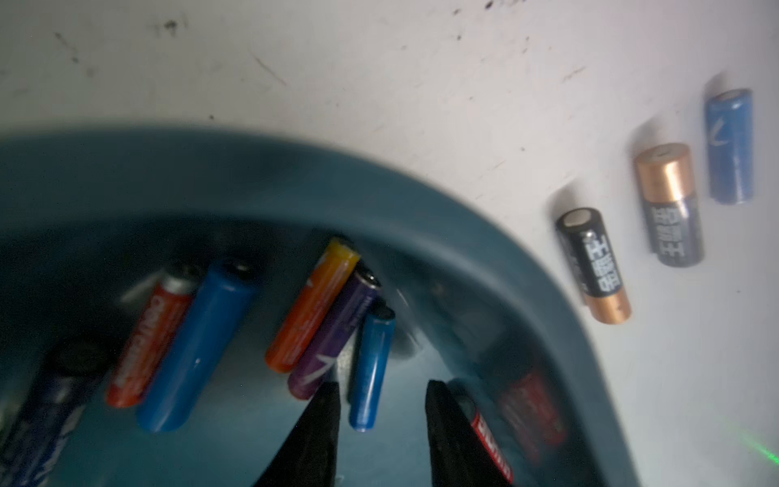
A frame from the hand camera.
Prompt: Any idea how wide the purple battery at (333, 341) is in centimeters? Just the number.
Response: 1.0

Prompt: What's the camera's distance to the small blue battery at (373, 371) in centimeters? Just the number.
Response: 9.4

Prompt: The orange battery at (311, 312) and the purple battery at (333, 341): distance in centimeters? Just the number.
Response: 1.2

Prompt: What does the purple battery at (333, 341) measure lengthwise in centimeters? Just the number.
Response: 4.6

